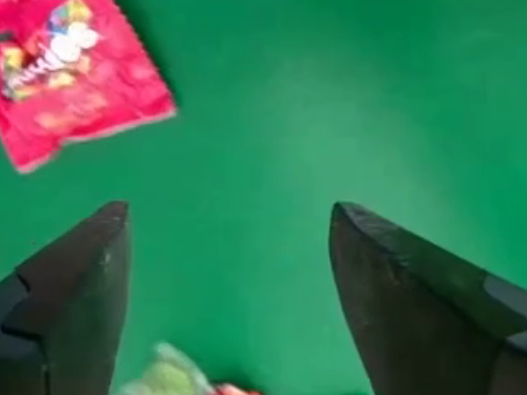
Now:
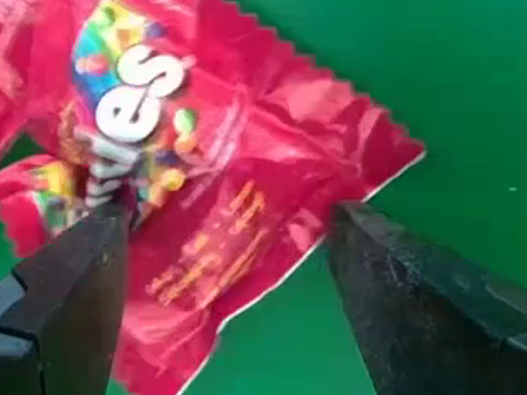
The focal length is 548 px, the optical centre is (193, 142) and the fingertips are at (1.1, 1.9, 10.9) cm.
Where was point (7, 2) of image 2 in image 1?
out of view
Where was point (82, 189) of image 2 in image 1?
[26, 65]
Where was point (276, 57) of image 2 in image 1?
[134, 48]
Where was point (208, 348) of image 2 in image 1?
[52, 150]
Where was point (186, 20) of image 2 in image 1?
[105, 22]
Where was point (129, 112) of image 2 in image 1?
[67, 49]
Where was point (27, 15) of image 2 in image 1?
out of view
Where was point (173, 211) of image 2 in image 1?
[61, 92]
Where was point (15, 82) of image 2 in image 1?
[15, 6]
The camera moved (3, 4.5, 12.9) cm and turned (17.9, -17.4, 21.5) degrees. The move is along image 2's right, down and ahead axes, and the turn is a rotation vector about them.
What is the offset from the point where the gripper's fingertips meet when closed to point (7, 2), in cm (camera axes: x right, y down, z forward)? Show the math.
Same point in image 1: out of view, so can't triangulate
Estimated depth ≈ 10.4 cm
Right of the camera = (x − centre x) × depth ÷ focal length = (7 − 193) × 10.4 ÷ 548 = -3.5 cm
Down from the camera = (y − centre y) × depth ÷ focal length = (2 − 142) × 10.4 ÷ 548 = -2.7 cm
From the fingertips = (right, down, depth) − fingertips = (-3.5, -2.7, 10.4) − (1.1, 1.9, 10.9) = (-4.6, -4.6, -0.5) cm
Between the fingers? no
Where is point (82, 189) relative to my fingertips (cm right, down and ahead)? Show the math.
Same point in image 1: (26, 65)
Lens distortion: small
Corrected for the turn = (26, 65) rotated by (-17.9, 17.4, -21.5) degrees = (209, 269)
Disparity in x = 209 − 82 = 127 px
Pixels from centre = 209 − 193 = 16 px
Depth = (focal length × move right − pixels from centre × move ahead) ÷ disparity = (548 × 3 − 16 × 12.9) ÷ 127 = (1644 − 206.4) ÷ 127 = 1437.6 ÷ 127 = 11.3 cm
Right of the camera = (x − centre x) × depth ÷ focal length = (82 − 193) × 11.3 ÷ 548 = -2.3 cm
Down from the camera = (y − centre y) × depth ÷ focal length = (189 − 142) × 11.3 ÷ 548 = 1.0 cm
From the fingertips = (right, down, depth) − fingertips = (-2.3, 1.0, 11.3) − (1.1, 1.9, 10.9) = (-3.4, -0.9, 0.4) cm
Between the fingers? maybe
